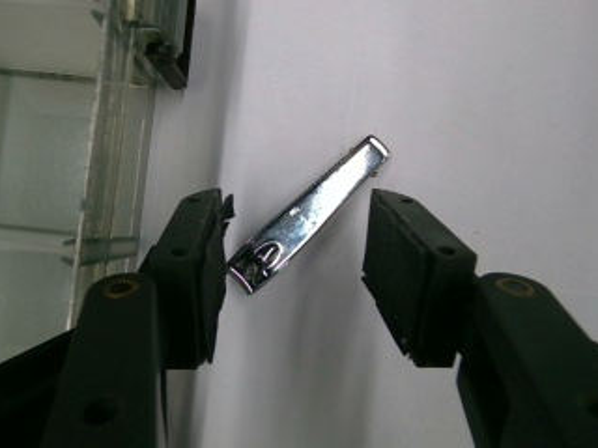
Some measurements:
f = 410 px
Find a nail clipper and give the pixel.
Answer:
[305, 213]
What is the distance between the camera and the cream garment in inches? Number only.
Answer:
not in this picture
